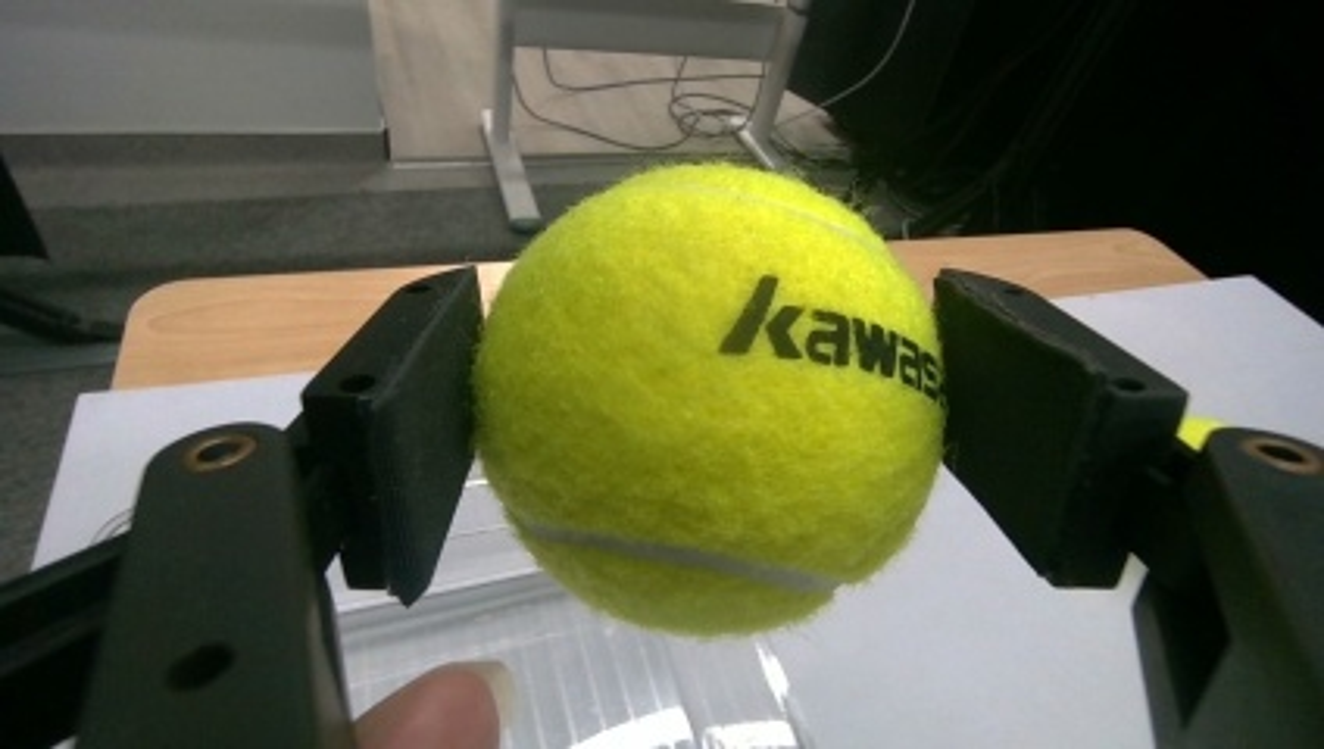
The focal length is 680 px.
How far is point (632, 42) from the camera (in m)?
1.728
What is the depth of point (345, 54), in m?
1.554
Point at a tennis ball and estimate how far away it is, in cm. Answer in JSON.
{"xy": [710, 363], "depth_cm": 6.4}
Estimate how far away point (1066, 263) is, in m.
0.577
